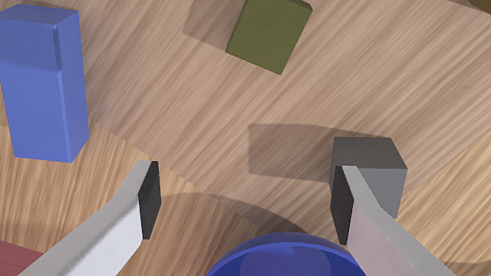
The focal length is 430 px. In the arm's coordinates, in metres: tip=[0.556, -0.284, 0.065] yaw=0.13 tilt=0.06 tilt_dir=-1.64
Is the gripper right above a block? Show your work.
Block: pixel (268, 32)
Going straight down, the gripper lands at: (250, 79)
Offset right in the picture ≈ 0.009 m
Offset up in the picture ≈ 0.032 m
Picture right, in the arm's axes = (cos(yaw), sin(yaw)) = (cos(0.13), sin(0.13)) = (0.992, 0.130)
Picture up, in the arm's axes = (-sin(yaw), cos(yaw)) = (-0.130, 0.992)
Move = offset right · picture right + offset up · picture up = 0.009 · (0.992, 0.130) + 0.032 · (-0.130, 0.992) = (0.005, 0.033) m
Target = tip + move = (0.556, -0.284) + (0.005, 0.033) = (0.561, -0.251) m
Distance to move = √(0.005² + 0.033²) = 0.033 m
Lined up (within 0.02 m)? 0.033 ≥ 0.02, so no
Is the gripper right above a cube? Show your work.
Cube: pixel (373, 167)
Going straight down, the gripper lands at: (250, 79)
Offset right in the picture ≈ 0.069 m
Offset up in the picture ≈ -0.036 m
Picture right, in the arm's axes = (cos(yaw), sin(yaw)) = (cos(0.13), sin(0.13)) = (0.992, 0.130)
Picture up, in the arm's axes = (-sin(yaw), cos(yaw)) = (-0.130, 0.992)
Move = offset right · picture right + offset up · picture up = 0.069 · (0.992, 0.130) + (-0.036) · (-0.130, 0.992) = (0.073, -0.027) m
Target = tip + move = (0.556, -0.284) + (0.073, -0.027) = (0.629, -0.311) m
Distance to move = √(0.073² + (-0.027)²) = 0.078 m
Lined up (within 0.02 m)? 0.078 ≥ 0.02, so no
